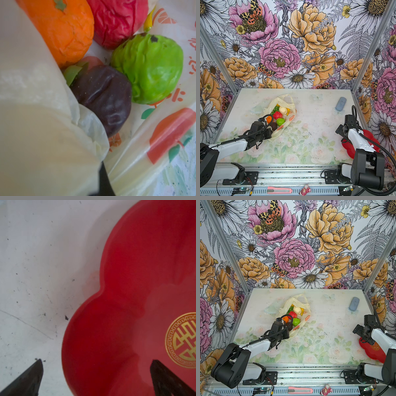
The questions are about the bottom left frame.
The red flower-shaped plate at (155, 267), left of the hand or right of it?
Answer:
Right
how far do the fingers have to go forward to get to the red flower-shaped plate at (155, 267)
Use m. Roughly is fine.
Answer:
0.05 m
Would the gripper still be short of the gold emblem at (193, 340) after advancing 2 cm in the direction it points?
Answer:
Yes
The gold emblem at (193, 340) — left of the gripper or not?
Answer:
No
